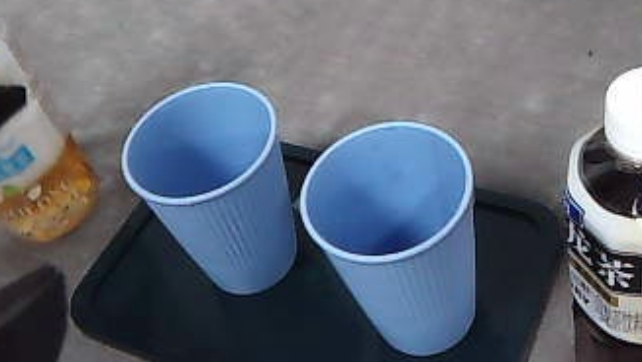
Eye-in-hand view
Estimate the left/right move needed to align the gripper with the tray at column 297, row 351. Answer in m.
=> 0.038 metres to the left to line up with the tray at column 297, row 351.
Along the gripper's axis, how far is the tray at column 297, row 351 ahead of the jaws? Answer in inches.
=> 11.4 inches or so.
